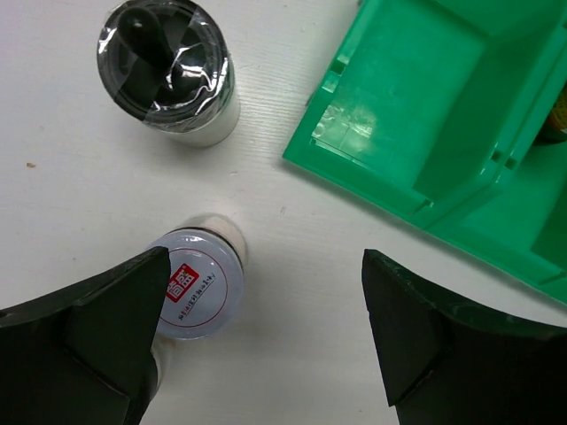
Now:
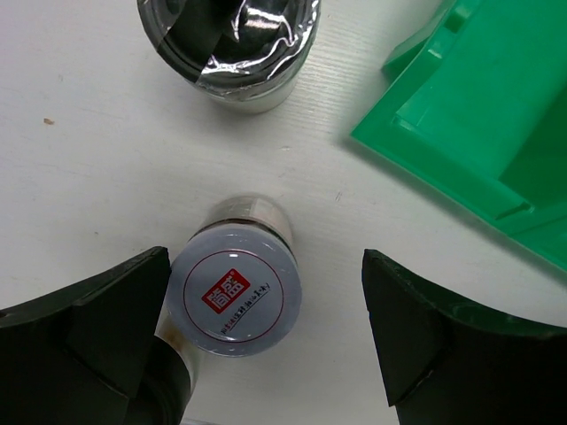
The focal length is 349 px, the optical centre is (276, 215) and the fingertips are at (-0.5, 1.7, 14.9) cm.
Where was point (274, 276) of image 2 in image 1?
[218, 268]
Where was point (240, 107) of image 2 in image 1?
[187, 140]
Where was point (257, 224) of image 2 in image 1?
[206, 230]
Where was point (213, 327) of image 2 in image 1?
[171, 315]
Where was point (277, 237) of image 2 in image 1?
[223, 240]
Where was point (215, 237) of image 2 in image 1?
[169, 239]
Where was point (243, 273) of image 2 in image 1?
[192, 266]
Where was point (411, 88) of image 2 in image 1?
[317, 116]
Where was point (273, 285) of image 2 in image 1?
[217, 275]
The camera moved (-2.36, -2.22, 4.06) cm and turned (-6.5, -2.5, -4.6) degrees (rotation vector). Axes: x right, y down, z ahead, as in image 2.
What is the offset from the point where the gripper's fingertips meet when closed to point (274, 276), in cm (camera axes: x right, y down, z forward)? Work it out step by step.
Match in image 1: (218, 268)
Lens distortion: small
Corrected for the turn = (218, 268) rotated by (6.5, 2.5, 4.6) degrees = (232, 224)
Parallax in y = 224 − 276 = -52 px
Pixels from centre = 224 − 215 = 9 px
Depth = (focal length × move down − pixels from centre × move ahead) / parallax = (349 × (-2.22) − 9 × 4.06) / (-52) = (-774.78 − 36.54) / (-52) = -811.32 / (-52) = 15.6 cm
Right of the camera = (x − centre x) × depth / focal length = (274 − 276) × 15.6 / 349 = -0.1 cm
Down from the camera = (y − centre y) × depth / focal length = (276 − 215) × 15.6 / 349 = 2.7 cm
From the fingertips = (right, down, depth) − fingertips = (-0.1, 2.7, 15.6) − (-0.5, 1.7, 14.9) = (0.4, 1.0, 0.7) cm
Is that point where the fingertips would close? maybe
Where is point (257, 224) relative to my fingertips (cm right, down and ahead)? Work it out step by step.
Match in image 1: (206, 230)
Lens distortion: small
Corrected for the turn = (206, 230) rotated by (6.5, 2.5, 4.6) degrees = (222, 185)
Parallax in y = 185 − 224 = -39 px
Pixels from centre = 185 − 215 = -30 px
Depth = (focal length × move down − pixels from centre × move ahead) / parallax = (349 × (-2.22) − (-30) × 4.06) / (-39) = (-774.78 − (-121.8)) / (-39) = -652.98 / (-39) = 16.7 cm
Right of the camera = (x − centre x) × depth / focal length = (257 − 276) × 16.7 / 349 = -0.9 cm
Down from the camera = (y − centre y) × depth / focal length = (224 − 215) × 16.7 / 349 = 0.4 cm
From the fingertips = (right, down, depth) − fingertips = (-0.9, 0.4, 16.7) − (-0.5, 1.7, 14.9) = (-0.4, -1.3, 1.8) cm
Is that point where the fingertips would close? no
